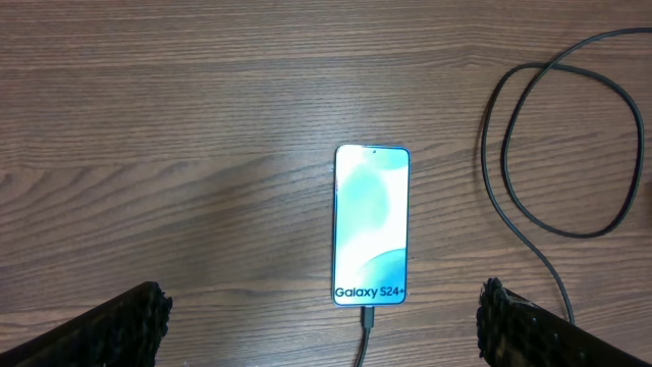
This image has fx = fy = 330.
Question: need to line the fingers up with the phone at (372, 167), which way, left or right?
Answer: right

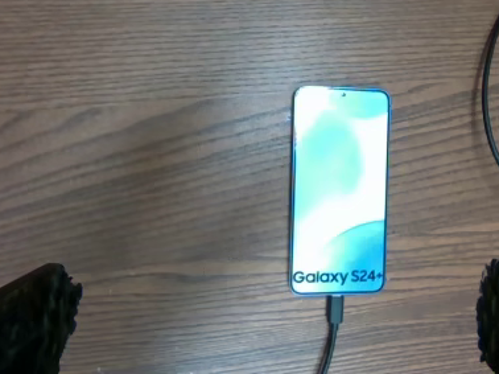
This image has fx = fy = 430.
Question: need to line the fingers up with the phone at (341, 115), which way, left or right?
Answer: right

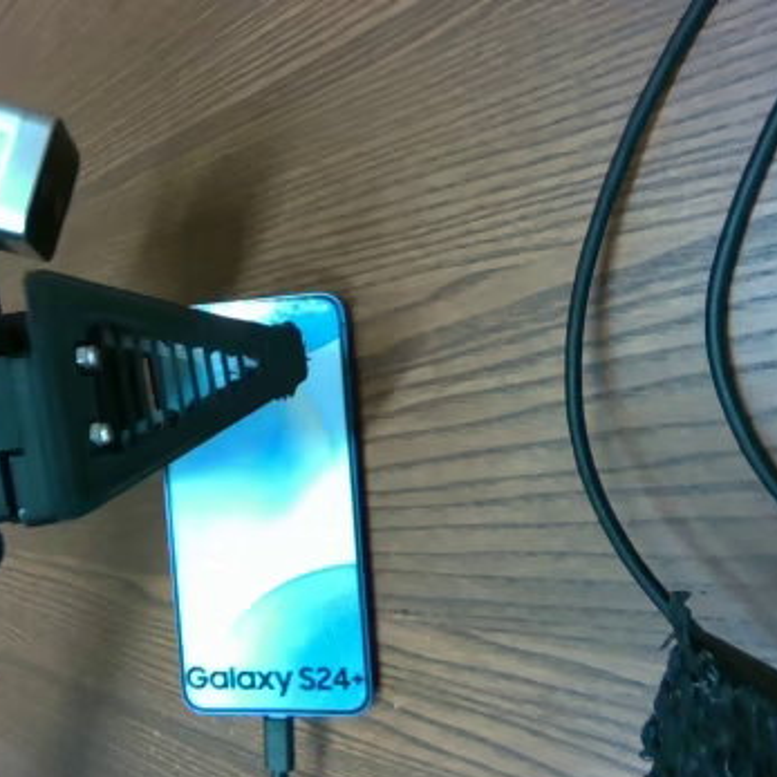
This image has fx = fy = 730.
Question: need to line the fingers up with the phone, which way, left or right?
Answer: left

